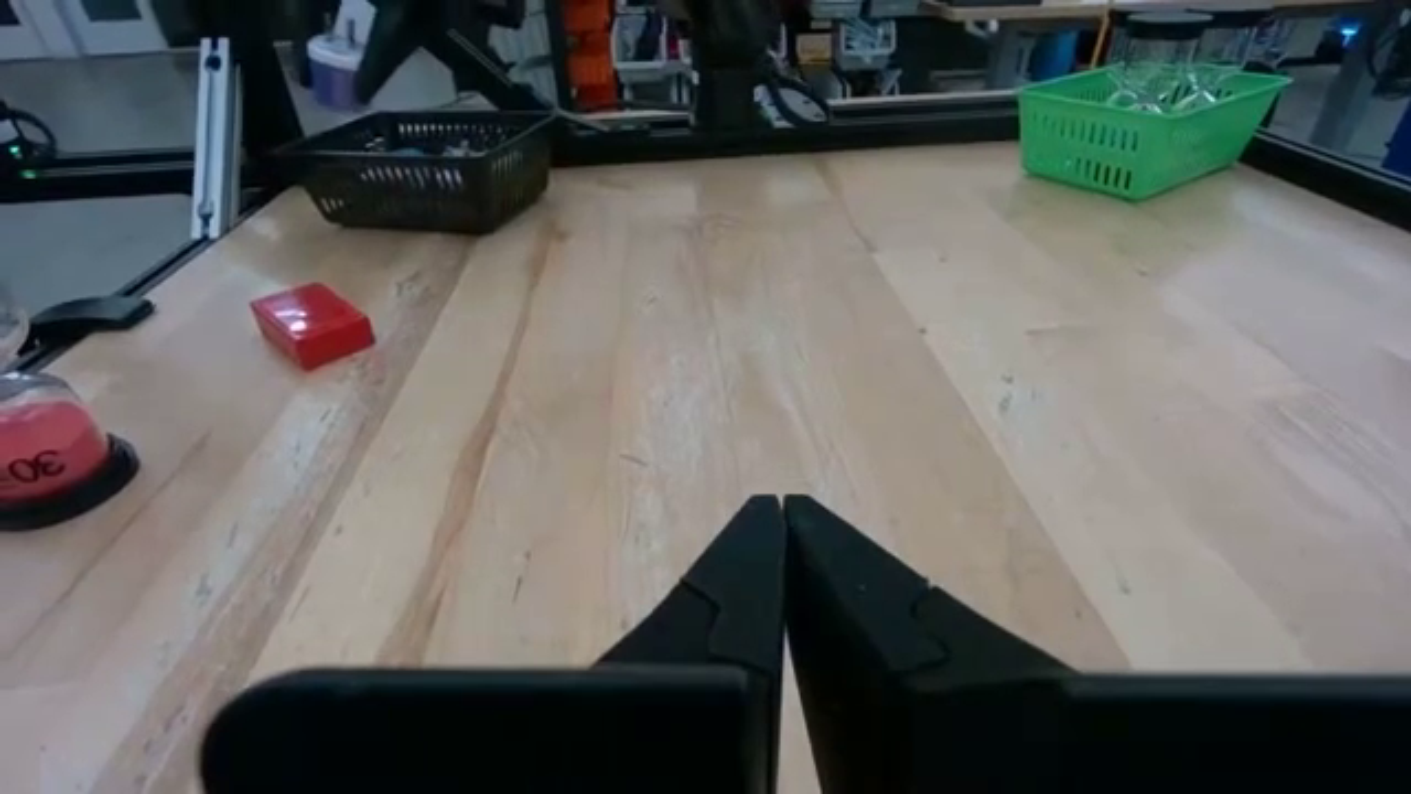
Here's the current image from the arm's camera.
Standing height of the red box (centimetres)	1.7
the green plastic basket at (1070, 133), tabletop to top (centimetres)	5.4
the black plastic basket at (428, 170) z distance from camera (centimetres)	43.4
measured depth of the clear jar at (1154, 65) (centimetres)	47.0
